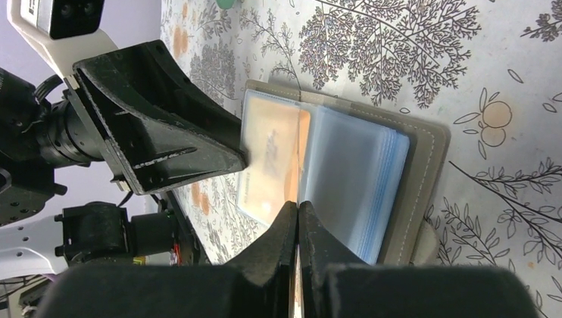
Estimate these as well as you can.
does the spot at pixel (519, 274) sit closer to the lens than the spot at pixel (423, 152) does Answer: Yes.
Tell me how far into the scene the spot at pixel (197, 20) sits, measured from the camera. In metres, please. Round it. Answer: About 0.40 m.
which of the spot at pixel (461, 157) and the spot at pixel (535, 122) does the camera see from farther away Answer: The spot at pixel (461, 157).
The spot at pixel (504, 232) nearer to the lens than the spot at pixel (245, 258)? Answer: No.
